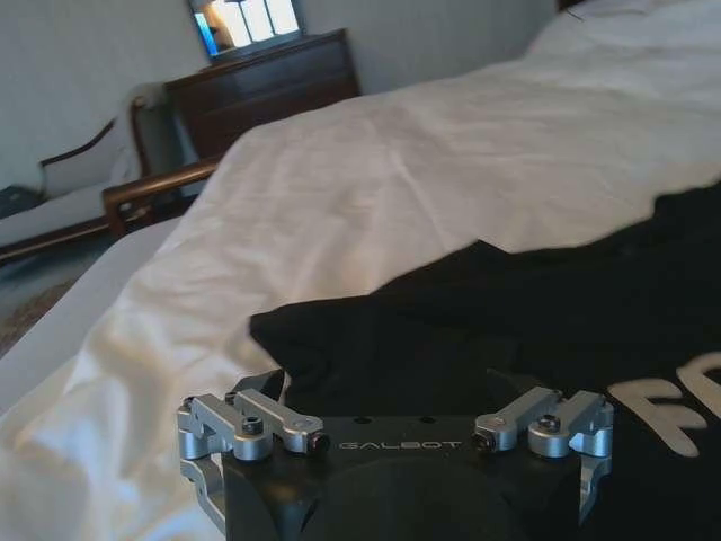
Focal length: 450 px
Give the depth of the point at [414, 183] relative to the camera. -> 55.2 cm
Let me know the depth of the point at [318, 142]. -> 93.9 cm
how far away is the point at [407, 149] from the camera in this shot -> 70.6 cm
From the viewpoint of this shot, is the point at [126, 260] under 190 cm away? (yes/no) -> yes
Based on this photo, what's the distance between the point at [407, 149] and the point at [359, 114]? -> 46.9 cm
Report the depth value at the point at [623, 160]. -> 47.8 cm
